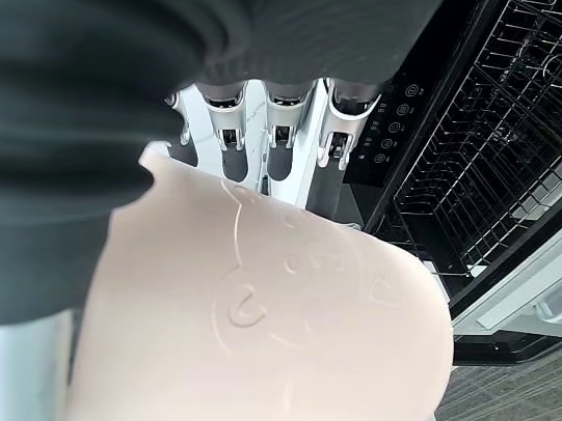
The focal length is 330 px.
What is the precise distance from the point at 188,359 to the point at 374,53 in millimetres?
90

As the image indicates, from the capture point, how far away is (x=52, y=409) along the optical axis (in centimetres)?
6.1

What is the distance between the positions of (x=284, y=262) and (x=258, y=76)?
0.175 ft

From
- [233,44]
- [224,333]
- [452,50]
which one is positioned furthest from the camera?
[452,50]

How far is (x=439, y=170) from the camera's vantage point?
61.3cm

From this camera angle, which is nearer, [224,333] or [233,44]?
[233,44]

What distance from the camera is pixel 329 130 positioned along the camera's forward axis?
12.4cm

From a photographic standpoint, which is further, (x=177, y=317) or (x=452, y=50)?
(x=452, y=50)

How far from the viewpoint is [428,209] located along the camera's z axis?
0.680 meters

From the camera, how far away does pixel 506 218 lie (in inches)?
23.94

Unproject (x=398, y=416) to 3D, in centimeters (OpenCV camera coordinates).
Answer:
(4.0, 7.0, 11.3)

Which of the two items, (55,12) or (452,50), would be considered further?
(452,50)

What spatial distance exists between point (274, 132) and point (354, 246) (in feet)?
0.220

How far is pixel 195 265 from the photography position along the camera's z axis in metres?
0.089

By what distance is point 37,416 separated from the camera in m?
0.059

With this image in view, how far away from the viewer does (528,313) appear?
15.90 inches

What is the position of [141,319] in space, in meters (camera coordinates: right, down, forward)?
(-0.036, 0.028, 0.080)

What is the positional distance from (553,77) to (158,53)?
0.580m

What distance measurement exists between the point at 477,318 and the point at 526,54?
346 millimetres

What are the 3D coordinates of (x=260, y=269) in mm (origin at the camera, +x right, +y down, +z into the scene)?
(-6, 18, 97)

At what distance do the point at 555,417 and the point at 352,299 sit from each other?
1046mm

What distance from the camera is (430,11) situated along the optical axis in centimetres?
7.2

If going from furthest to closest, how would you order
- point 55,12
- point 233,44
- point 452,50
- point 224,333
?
point 452,50
point 224,333
point 233,44
point 55,12
